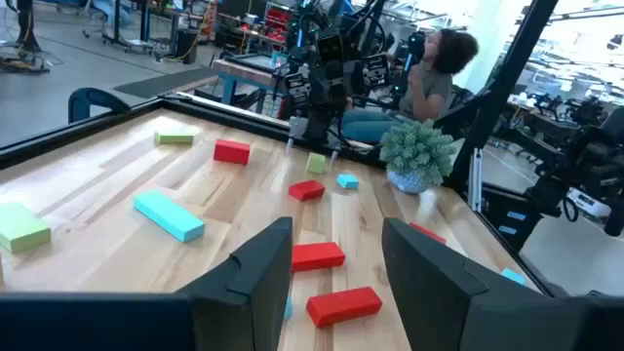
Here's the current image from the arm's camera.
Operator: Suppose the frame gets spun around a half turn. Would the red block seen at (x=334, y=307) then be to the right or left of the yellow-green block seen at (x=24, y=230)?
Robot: Left
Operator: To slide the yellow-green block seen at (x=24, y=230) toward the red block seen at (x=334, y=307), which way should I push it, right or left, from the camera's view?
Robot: Right
